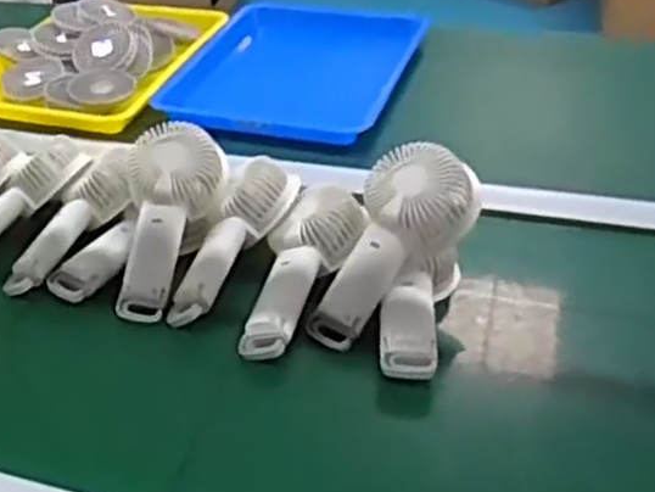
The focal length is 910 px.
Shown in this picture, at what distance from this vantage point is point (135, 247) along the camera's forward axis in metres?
0.747

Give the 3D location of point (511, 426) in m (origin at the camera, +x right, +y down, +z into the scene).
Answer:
(0.124, 0.124, 0.664)

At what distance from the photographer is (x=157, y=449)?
2.236ft

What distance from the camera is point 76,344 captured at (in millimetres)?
726

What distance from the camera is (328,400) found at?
0.675 meters

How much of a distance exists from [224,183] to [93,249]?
129mm

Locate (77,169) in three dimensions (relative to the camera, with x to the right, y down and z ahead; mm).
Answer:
(-230, -70, 813)

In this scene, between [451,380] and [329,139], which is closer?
[451,380]

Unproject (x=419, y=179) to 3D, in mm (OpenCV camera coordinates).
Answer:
(69, -52, 728)

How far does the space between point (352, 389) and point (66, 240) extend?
28.2cm

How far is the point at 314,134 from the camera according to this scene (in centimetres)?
95.1

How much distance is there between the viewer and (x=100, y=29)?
107.1 cm

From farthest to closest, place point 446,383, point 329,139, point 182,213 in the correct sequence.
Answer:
point 329,139, point 182,213, point 446,383

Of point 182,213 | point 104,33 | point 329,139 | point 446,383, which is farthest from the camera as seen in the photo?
point 104,33

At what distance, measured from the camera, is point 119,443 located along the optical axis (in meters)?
0.692

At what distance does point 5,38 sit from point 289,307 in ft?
2.031

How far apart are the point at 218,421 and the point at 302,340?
0.091 m

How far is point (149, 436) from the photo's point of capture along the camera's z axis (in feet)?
2.272

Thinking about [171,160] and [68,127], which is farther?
[68,127]

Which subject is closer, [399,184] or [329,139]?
[399,184]

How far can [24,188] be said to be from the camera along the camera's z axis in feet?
2.633

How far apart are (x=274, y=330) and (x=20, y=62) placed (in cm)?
57.6

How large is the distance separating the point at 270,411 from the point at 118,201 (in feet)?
0.832
